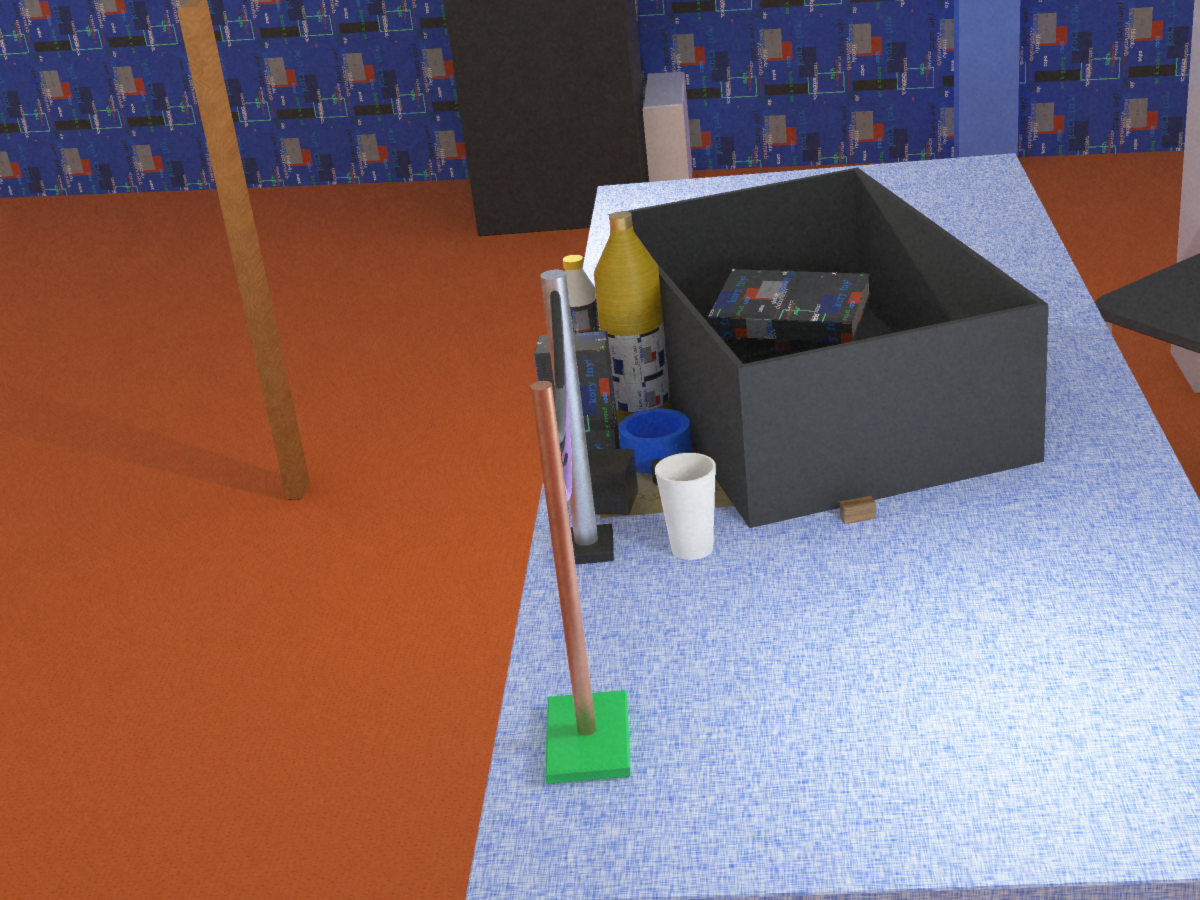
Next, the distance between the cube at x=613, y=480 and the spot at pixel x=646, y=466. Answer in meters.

0.12 m.

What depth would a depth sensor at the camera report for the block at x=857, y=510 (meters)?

1.99 m.

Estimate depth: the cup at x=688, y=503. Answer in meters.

1.91 m.

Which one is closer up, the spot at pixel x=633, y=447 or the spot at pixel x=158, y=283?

The spot at pixel x=633, y=447.

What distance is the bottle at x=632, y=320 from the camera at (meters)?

2.17 m.

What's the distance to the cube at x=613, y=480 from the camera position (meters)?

2.05 m.

